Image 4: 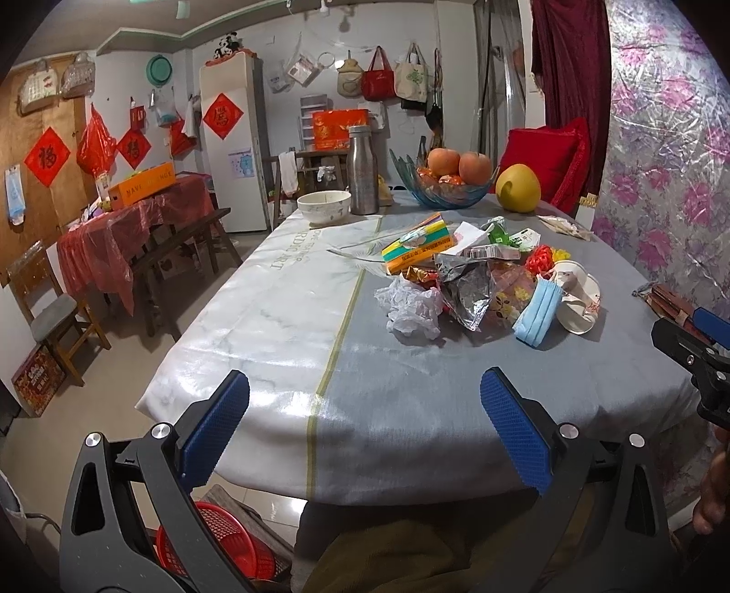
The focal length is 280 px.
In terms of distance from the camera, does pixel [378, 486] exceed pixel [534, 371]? no
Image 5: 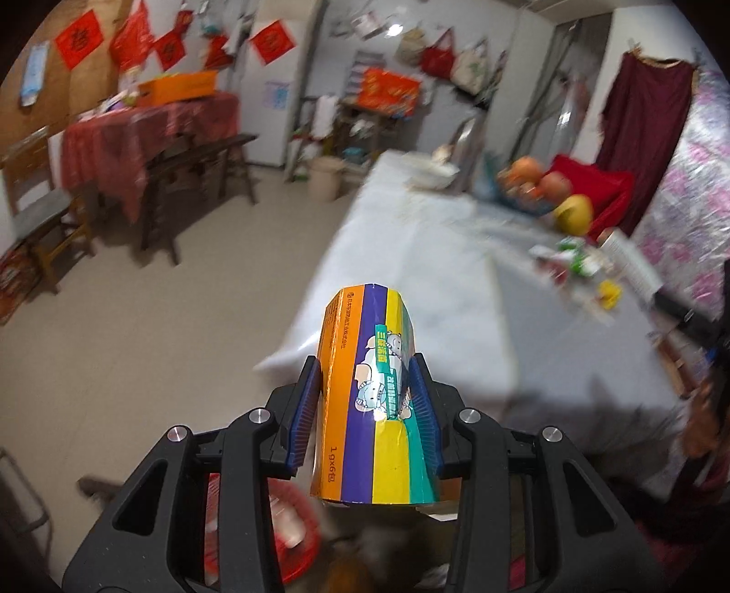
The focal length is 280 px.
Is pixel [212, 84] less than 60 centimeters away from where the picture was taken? no
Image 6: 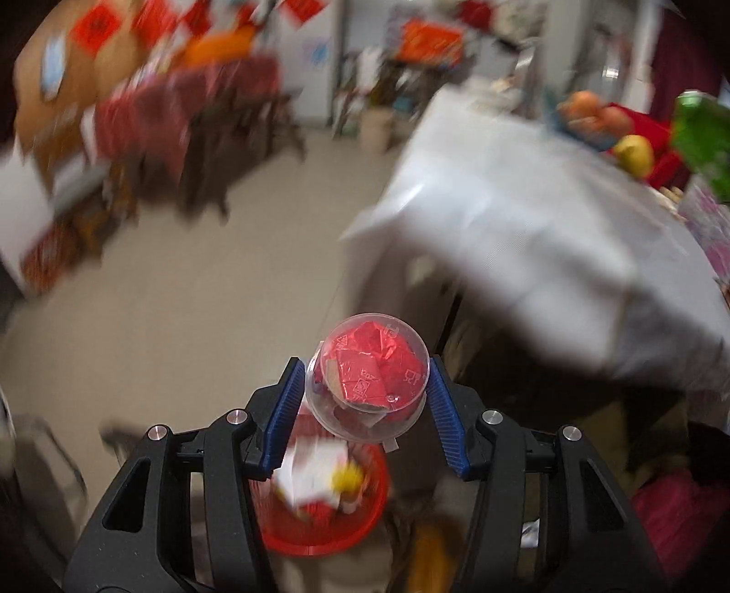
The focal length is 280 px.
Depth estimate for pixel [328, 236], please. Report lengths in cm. 122.6 centimeters
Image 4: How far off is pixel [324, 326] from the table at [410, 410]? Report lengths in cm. 13.9 centimeters
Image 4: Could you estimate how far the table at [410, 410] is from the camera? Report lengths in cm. 21.3 centimeters
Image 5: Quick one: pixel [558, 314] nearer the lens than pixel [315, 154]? yes
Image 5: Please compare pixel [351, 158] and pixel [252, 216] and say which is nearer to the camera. pixel [252, 216]
